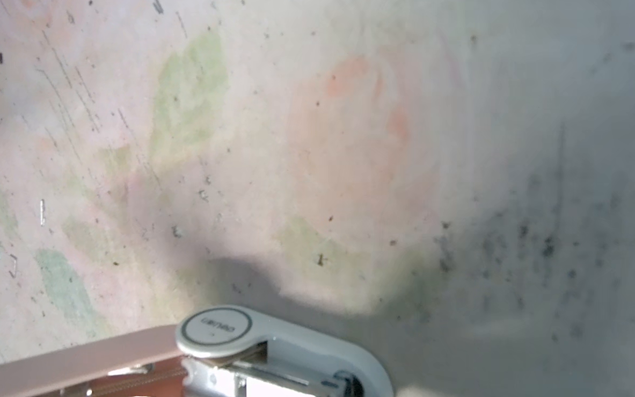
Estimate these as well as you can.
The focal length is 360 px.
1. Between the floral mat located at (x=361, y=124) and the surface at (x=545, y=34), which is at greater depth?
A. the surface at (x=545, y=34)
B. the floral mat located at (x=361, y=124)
B
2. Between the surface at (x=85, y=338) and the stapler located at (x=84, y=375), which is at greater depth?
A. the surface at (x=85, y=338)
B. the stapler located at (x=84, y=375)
A
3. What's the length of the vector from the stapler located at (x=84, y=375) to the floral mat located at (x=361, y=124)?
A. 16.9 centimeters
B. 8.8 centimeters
B
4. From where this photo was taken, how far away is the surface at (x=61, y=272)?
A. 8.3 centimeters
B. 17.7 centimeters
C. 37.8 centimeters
B
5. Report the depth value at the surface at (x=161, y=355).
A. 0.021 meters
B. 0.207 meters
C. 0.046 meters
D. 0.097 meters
D
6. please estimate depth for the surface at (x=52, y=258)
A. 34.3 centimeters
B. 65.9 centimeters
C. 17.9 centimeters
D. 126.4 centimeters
C
